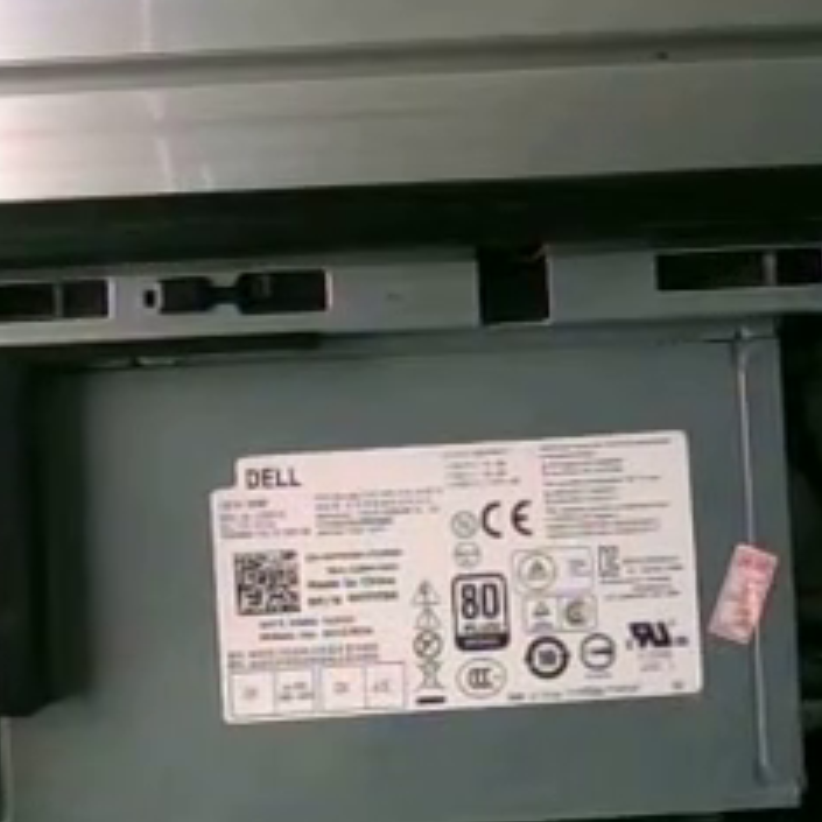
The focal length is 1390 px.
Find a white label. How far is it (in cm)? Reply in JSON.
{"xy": [456, 578], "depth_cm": 22.1}
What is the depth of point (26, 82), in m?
0.379
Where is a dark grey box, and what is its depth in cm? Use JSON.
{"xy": [117, 718], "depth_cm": 21.8}
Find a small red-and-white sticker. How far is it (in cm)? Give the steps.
Position in the image: (750, 592)
Opposite edges: (729, 642), (757, 548)
Apparent size = √((757 − 729)² + (642 − 548)²) = 98 px
Physical size ≈ 1.6 cm
Depth = focal length × physical size / apparent size = 1390 × 1.6 / 98 = 22.7 cm
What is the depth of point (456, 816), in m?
0.220
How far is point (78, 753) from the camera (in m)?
0.218
